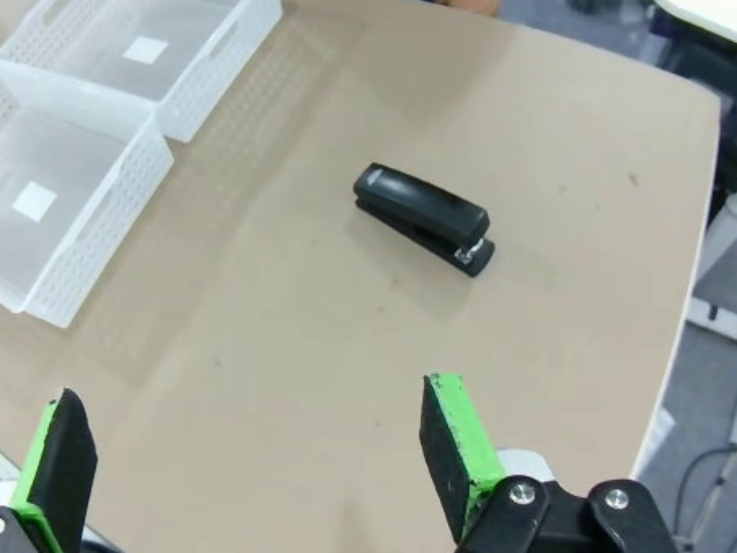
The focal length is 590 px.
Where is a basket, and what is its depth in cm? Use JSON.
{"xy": [158, 23], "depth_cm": 65.6}
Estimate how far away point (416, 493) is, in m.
0.389
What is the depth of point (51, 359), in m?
0.493
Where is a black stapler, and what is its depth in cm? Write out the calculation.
Position in the image: (437, 219)
Endpoints: (363, 172), (492, 252)
Size in pixels = √((492 - 363)² + (252 - 172)²) = 152 px
Actual size ≈ 11.8 cm
Depth = focal length · actual size / size in pixels = 590 · 11.8 / 152 = 45.8 cm
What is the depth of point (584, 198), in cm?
45.6
